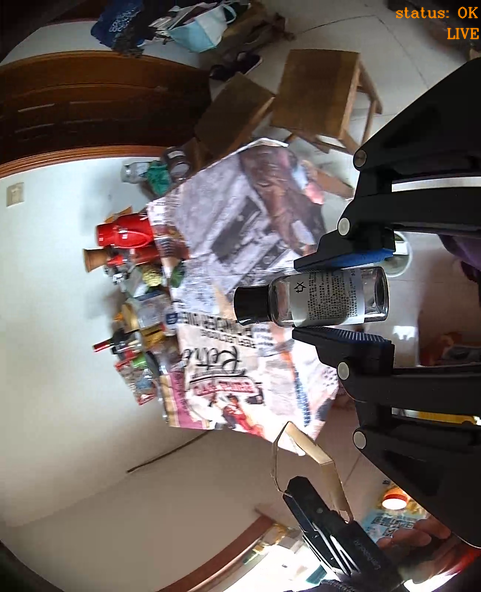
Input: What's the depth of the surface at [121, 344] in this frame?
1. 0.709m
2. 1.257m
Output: 1
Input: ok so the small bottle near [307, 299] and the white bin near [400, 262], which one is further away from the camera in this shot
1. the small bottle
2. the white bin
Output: 2
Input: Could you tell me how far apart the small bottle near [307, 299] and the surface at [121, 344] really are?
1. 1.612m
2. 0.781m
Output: 2
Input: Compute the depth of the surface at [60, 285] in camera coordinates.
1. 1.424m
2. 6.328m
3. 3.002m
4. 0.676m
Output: 4
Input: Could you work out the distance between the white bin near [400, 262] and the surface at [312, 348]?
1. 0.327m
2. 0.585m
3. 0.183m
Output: 2
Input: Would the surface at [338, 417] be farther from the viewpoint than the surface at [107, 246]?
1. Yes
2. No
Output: 1
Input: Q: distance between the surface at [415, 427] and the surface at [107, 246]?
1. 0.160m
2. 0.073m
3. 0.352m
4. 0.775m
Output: 4
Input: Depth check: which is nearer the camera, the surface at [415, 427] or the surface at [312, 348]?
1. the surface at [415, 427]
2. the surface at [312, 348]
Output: 1
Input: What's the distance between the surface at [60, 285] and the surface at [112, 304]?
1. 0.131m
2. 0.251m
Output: 2
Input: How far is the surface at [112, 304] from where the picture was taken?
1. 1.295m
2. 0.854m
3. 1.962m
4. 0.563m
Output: 2
